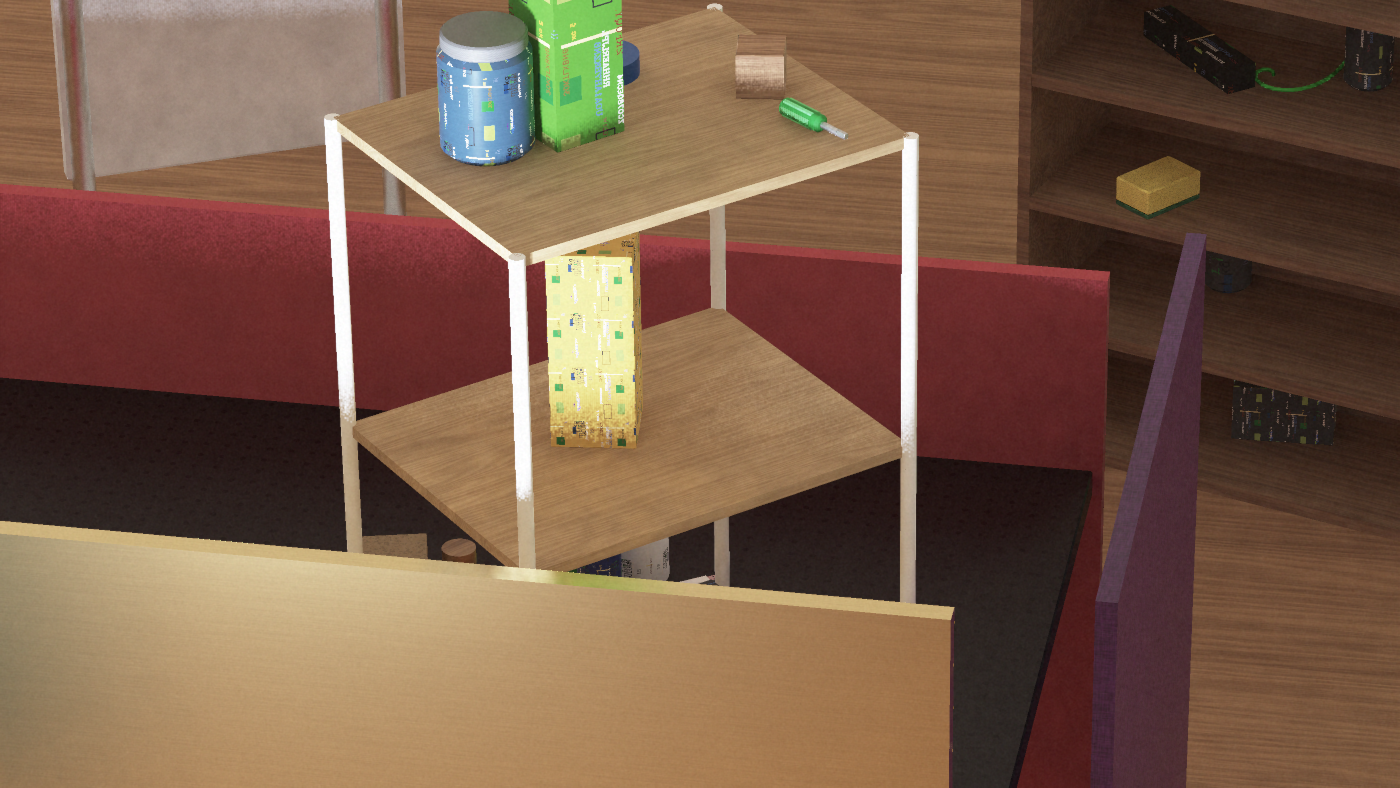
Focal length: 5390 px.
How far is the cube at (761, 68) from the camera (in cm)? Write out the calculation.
Real size ≈ 5.6 cm
Opposite edges: (761, 35), (761, 98)
Apparent size = 98 - 35 = 63 px
Distance = focal length * real size / apparent size = 5390 * 5.6 / 63 = 479.1 cm
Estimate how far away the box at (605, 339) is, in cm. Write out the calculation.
Real size ≈ 8.4 cm
Opposite edges: (548, 341), (641, 339)
Apparent size = sqrt((641 - 548)^2 + (341 - 339)^2) = 93 px
Distance = focal length * real size / apparent size = 5390 * 8.4 / 93 = 486.8 cm
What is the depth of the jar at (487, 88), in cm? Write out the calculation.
Real size ≈ 8.2 cm
Opposite edges: (438, 90), (533, 87)
Apparent size = sqrt((533 - 438)^2 + (90 - 87)^2) = 95 px
Distance = focal length * real size / apparent size = 5390 * 8.2 / 95 = 465.2 cm
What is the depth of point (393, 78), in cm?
651.7
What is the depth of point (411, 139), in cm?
473.6
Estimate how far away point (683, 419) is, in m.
4.929
